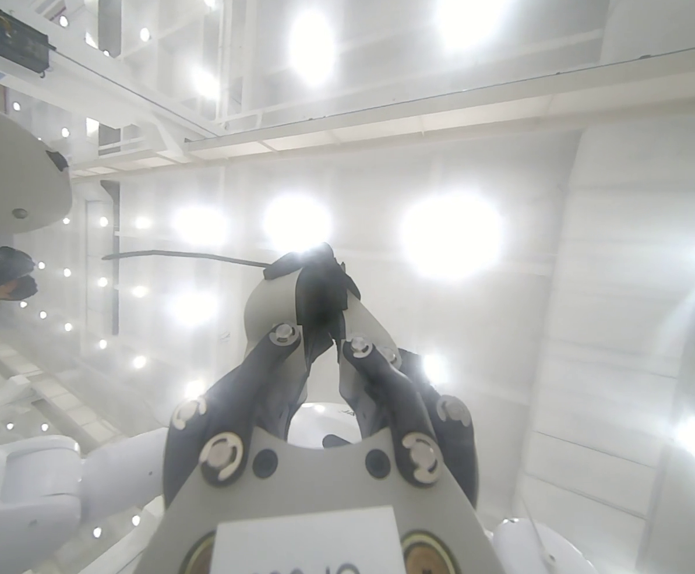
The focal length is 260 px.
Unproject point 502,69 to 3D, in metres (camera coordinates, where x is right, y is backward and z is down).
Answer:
(2.332, -4.055, -3.322)

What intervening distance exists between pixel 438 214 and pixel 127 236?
6312 millimetres

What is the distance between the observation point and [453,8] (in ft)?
12.975

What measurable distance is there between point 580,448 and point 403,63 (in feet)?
22.067

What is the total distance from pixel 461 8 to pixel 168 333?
7588 millimetres

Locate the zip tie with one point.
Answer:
[184,254]

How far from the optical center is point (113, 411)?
5.679 metres

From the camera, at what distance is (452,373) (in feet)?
16.921

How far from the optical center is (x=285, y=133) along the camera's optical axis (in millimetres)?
4681

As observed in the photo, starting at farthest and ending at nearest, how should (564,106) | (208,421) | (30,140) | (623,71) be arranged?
(564,106)
(623,71)
(30,140)
(208,421)

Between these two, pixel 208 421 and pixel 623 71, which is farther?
pixel 623 71

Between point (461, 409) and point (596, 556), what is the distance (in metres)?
7.173

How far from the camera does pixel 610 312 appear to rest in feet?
13.785

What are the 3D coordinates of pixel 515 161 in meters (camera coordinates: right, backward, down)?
(2.688, -4.372, -2.047)

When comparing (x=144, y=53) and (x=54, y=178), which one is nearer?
(x=54, y=178)

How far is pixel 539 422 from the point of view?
4.628m

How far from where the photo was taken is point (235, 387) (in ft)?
0.247

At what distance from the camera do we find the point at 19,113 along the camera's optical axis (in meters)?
4.518
